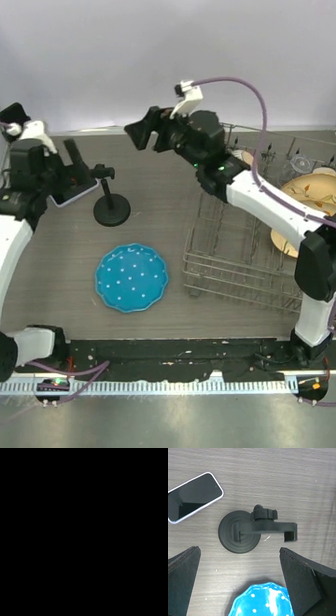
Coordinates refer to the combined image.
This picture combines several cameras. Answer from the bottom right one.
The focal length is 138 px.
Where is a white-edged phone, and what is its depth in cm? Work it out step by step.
Location: (190, 497)
Opposite edges: (182, 483), (198, 511)
Apparent size = sqrt((198 - 182)^2 + (511 - 483)^2) = 32 px
Real size ≈ 7.7 cm
Distance from the camera = focal length * real size / apparent size = 138 * 7.7 / 32 = 33.2 cm
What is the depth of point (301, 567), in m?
0.10
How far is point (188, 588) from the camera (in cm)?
11.5
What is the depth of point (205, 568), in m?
0.34
